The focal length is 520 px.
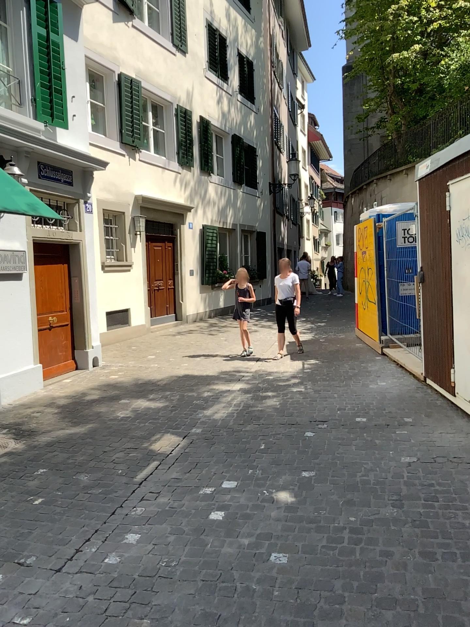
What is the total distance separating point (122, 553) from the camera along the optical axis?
287cm

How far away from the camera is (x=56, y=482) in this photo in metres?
3.83

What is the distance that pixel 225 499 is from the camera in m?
3.44

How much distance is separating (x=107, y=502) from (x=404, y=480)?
2009 mm

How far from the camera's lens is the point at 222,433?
4770 millimetres

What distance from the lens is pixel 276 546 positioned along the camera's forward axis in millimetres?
2850

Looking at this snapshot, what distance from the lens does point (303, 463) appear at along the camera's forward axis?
13.0 feet

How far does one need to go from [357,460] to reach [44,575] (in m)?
2.29

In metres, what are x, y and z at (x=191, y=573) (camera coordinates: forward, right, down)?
(2.65, -0.23, 1.33)

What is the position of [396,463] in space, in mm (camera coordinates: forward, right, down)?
(3865, 1187, 1118)

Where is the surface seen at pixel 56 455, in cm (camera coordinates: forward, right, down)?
(434, -149, 119)

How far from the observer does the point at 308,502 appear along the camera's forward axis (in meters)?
3.33

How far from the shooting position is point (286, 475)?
3768 mm

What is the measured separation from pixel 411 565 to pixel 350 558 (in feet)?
0.98

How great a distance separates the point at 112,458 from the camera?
4.27 metres
